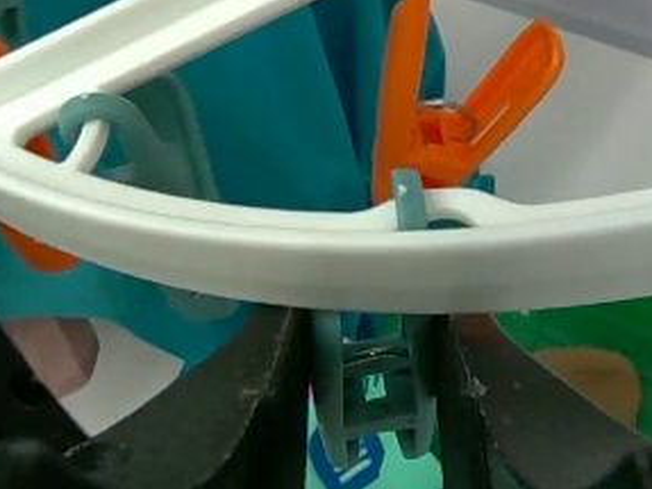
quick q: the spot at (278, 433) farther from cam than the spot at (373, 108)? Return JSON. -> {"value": false}
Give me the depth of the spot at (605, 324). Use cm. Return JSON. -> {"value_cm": 58.3}
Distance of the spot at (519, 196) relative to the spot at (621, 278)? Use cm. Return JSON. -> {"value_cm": 56.8}
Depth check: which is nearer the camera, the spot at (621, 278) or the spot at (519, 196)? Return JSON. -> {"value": "spot at (621, 278)"}
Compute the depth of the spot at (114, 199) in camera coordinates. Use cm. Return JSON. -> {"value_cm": 12.1}
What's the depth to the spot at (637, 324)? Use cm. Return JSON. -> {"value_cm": 57.5}
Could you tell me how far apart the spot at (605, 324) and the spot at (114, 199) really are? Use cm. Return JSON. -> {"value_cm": 51.2}
